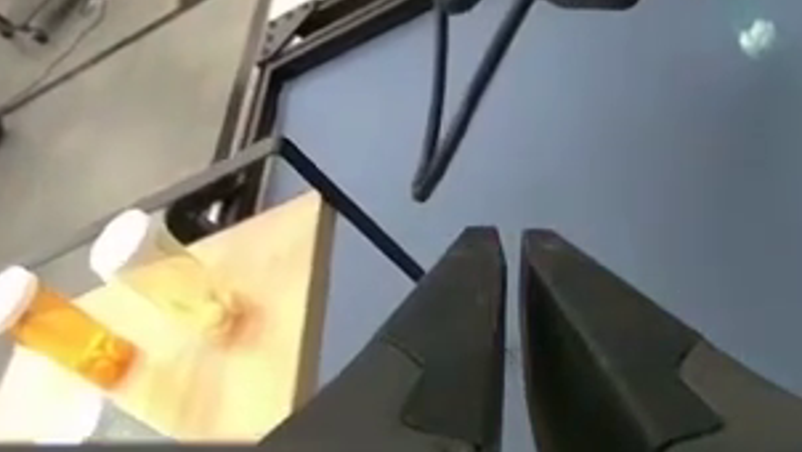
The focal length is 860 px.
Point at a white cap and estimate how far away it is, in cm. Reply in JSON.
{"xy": [14, 288], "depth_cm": 34.3}
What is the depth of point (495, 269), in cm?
9.0
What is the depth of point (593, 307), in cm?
8.1
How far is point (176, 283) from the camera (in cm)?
32.9
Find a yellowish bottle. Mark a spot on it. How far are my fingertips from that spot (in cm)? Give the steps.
Where the fingertips would meet: at (512, 265), depth ~ 11.0 cm
Yellowish bottle: at (139, 256), depth ~ 31.5 cm
Ahead = object depth - fingertip depth = 31.5 - 11.0 = 20.5 cm
Right of the fingertips ~ -11.8 cm
Down from the fingertips ~ 3.3 cm
Straight-line distance = sqrt(ahead**2 + right**2 + down**2) = sqrt(20.5**2 + (-11.8)**2 + 3.3**2) = 23.9 cm
